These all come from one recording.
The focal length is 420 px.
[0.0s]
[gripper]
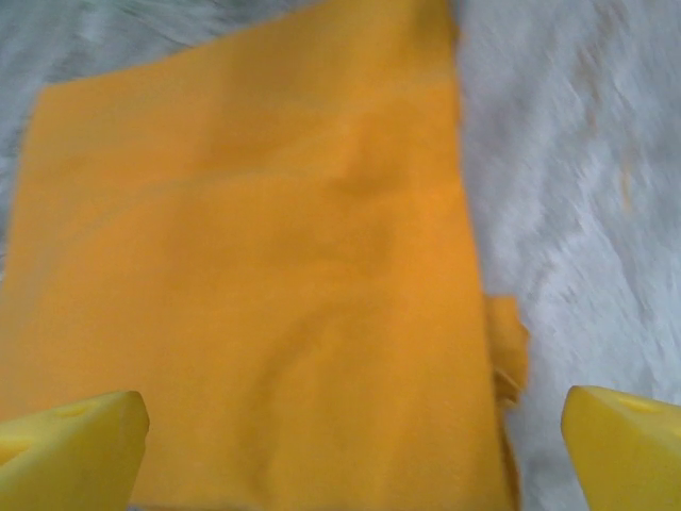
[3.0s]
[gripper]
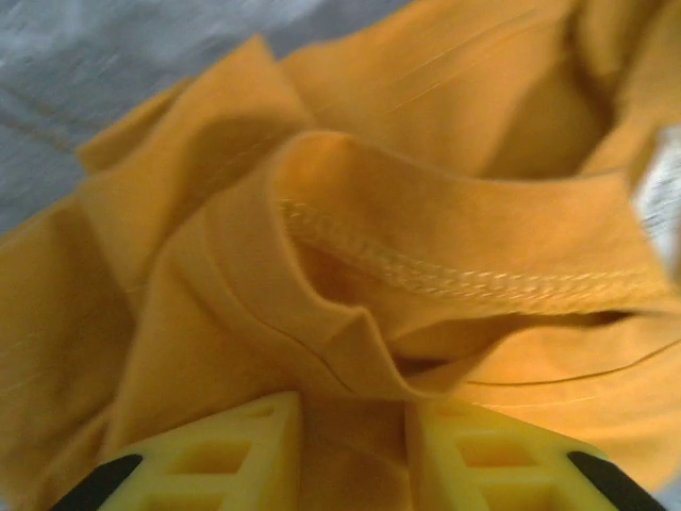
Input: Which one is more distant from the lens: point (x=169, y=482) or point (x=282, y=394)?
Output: Point (x=282, y=394) is further away.
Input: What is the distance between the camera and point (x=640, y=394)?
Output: Estimated at 10.3 cm.
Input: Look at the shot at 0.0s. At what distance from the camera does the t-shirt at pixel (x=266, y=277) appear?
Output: Somewhere near 21.1 cm.
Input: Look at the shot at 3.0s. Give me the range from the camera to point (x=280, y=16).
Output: Its depth is about 11.0 cm.
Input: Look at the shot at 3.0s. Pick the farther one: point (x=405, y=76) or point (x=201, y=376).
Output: My answer is point (x=405, y=76).
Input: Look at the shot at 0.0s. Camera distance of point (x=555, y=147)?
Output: Depth: 19.0 cm.
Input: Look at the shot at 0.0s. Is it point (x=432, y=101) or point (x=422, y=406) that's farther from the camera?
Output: I think point (x=432, y=101).
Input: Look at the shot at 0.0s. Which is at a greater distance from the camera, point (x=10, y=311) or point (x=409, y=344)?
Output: Point (x=10, y=311) sits farther back.
